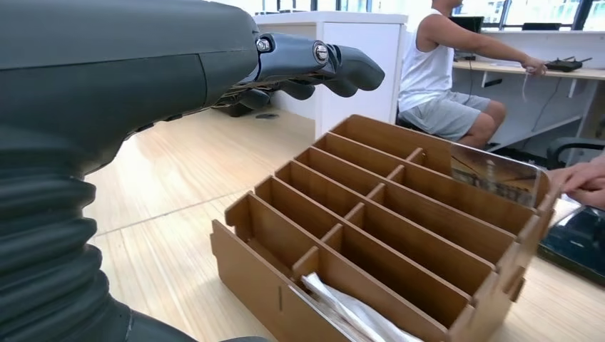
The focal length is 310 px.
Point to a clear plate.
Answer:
(493, 175)

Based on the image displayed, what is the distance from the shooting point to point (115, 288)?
280 mm
